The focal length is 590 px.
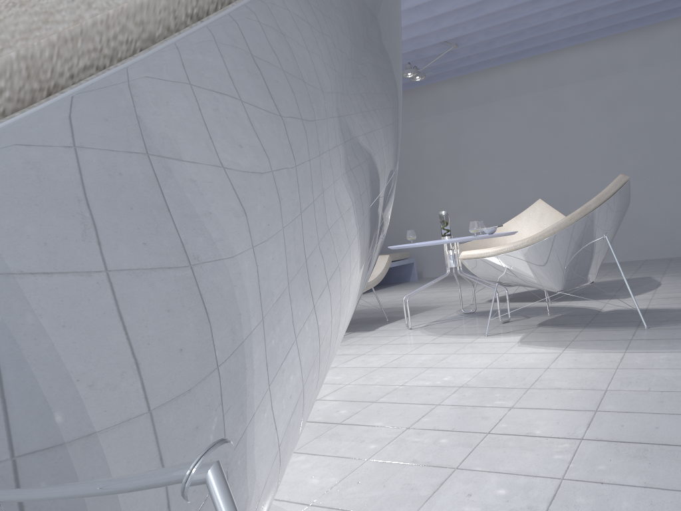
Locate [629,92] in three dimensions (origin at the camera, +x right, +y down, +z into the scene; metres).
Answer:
(3.25, -1.83, 6.62)

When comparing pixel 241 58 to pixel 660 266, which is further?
pixel 660 266

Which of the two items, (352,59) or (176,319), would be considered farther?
(352,59)

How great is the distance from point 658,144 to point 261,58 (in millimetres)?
7311

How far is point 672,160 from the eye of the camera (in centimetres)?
646

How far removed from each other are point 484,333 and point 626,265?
3771 mm

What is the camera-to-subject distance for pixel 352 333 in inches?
152

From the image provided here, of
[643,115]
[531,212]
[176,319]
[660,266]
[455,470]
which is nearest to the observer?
[176,319]

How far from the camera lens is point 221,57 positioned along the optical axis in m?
0.21

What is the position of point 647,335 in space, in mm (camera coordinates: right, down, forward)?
(1402, 366, 2694)

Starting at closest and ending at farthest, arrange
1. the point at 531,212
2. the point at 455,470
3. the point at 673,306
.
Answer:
the point at 455,470, the point at 673,306, the point at 531,212

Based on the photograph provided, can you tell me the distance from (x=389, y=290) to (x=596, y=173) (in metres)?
2.78

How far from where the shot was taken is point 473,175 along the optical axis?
7627 mm

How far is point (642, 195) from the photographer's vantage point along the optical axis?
6637mm

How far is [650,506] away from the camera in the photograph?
115 centimetres

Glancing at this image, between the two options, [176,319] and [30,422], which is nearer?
[30,422]

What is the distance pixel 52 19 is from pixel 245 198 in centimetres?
10

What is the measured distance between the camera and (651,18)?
6.07 metres

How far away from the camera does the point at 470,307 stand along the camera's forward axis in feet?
14.5

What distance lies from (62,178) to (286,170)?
11cm

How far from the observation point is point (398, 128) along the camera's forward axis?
37 centimetres

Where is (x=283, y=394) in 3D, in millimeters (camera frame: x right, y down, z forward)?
(-38, 93, 392)

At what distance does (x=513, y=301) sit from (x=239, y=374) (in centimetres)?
436
